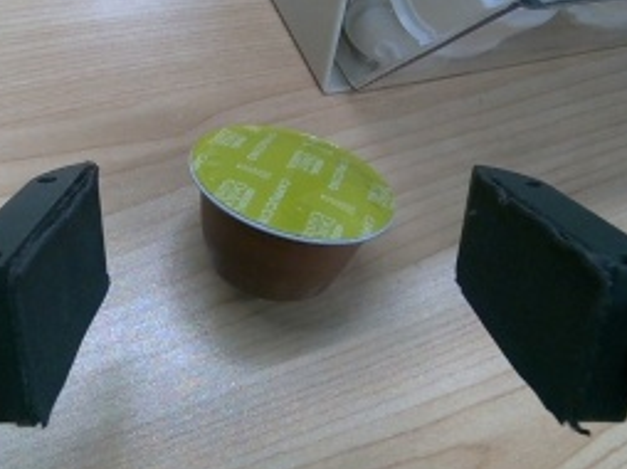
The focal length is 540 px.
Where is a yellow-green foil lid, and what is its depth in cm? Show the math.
Position in the image: (287, 181)
Endpoints: (194, 152), (391, 217)
Span in pixels = sqrt((391 - 194)**2 + (217 - 152)**2) = 207 px
Real span ~ 4.7 cm
Depth = focal length * real span / span in pixels = 540 * 4.7 / 207 = 12.3 cm
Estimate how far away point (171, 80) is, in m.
0.192
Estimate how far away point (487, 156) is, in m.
0.198
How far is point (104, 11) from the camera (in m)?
0.204
